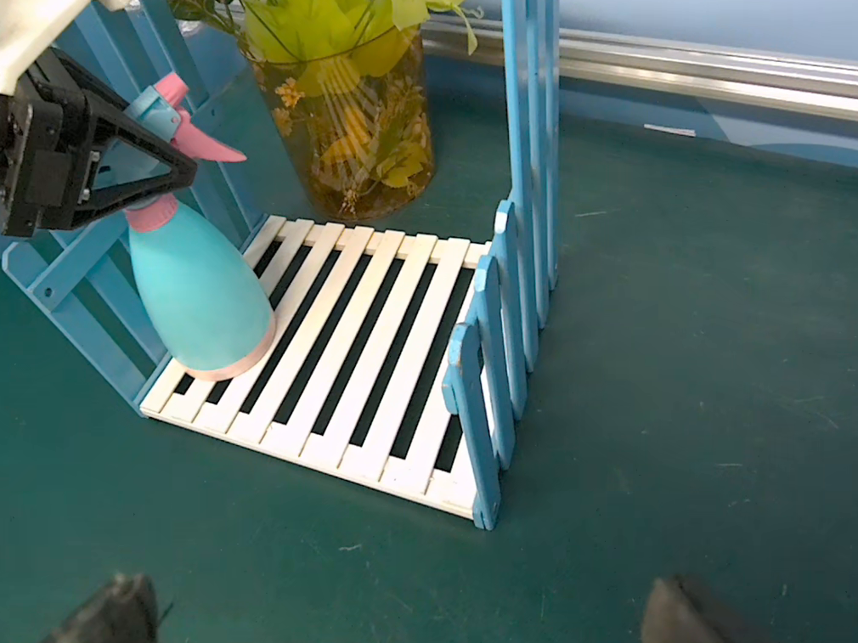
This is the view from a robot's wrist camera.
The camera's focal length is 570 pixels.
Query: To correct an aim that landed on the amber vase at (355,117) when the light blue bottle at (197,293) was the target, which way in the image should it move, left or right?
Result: left
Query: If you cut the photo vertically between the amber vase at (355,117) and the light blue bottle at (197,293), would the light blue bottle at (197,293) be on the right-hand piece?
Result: no
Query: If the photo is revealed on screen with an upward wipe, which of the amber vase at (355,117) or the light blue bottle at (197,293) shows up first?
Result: the light blue bottle
